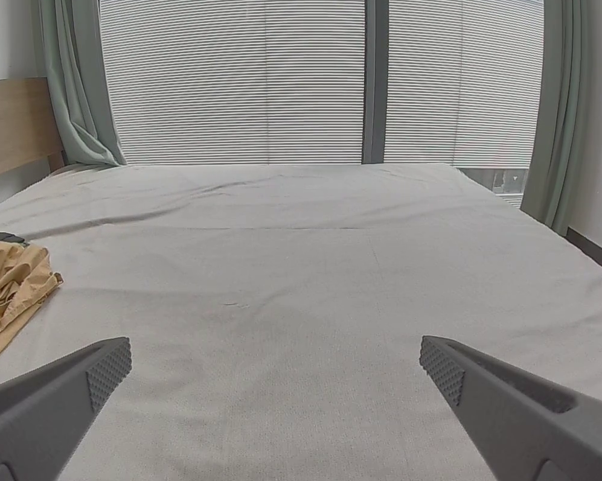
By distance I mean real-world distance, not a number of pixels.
Measured point to point, the spot at pixel [253, 318] and the spot at pixel [157, 186] are 82.1 cm apart.
By my estimate, the spot at pixel [161, 296] is 54.3 cm from the camera.
The segment joining the spot at pixel [36, 4] and the spot at pixel [73, 90] has a length of 52.9 cm.
Along the camera's viewing axis, the spot at pixel [36, 4] is 91.9 cm out.
